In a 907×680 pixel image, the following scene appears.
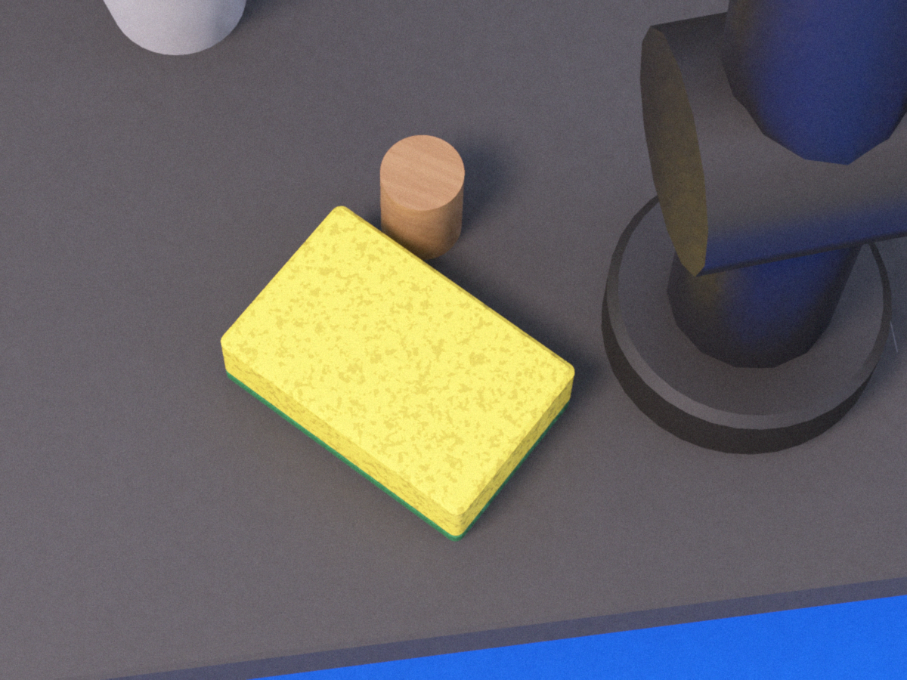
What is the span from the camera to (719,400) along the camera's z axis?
35.29 inches

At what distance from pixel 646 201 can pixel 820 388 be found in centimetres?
11.7

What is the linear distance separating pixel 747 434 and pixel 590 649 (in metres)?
0.915

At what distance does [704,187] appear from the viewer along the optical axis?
2.463 feet

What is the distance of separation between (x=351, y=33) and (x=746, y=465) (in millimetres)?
243

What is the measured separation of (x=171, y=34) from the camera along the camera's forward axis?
96.6cm

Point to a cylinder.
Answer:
(422, 195)

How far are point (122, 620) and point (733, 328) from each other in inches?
9.85

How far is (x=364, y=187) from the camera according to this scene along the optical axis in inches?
38.06

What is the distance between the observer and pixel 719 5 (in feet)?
3.290

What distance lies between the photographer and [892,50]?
705 mm

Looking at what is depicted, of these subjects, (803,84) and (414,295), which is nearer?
(803,84)

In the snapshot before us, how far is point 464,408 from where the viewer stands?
894 millimetres

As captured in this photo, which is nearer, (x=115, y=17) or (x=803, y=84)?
(x=803, y=84)

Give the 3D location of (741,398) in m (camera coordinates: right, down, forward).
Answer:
(0.107, 0.022, 0.897)

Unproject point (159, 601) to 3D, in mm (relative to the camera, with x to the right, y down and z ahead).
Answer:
(-110, 98, 898)

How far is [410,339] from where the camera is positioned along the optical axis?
90.5 cm

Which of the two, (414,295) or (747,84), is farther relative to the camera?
(414,295)
